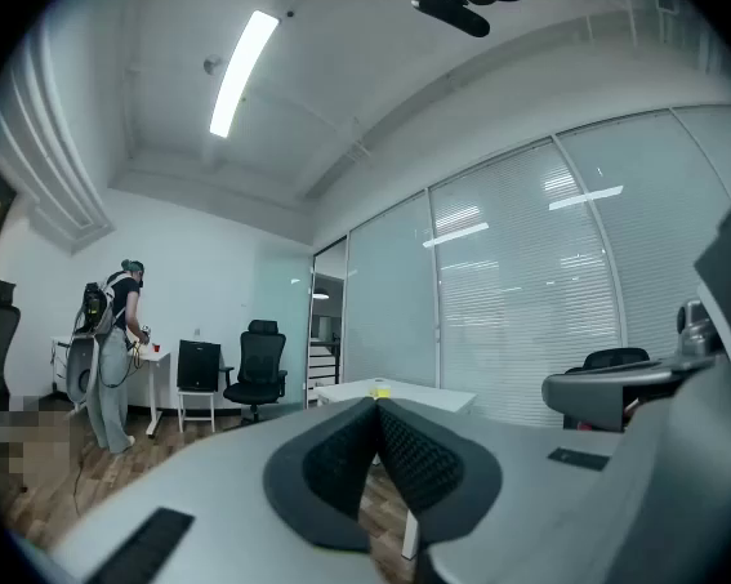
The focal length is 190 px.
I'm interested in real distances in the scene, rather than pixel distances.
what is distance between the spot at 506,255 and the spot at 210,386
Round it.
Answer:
2.7m
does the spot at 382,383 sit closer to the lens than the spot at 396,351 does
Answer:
Yes
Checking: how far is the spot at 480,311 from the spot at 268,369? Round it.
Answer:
2.1m
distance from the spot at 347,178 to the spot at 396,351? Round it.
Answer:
2.5m
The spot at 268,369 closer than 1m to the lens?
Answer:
No
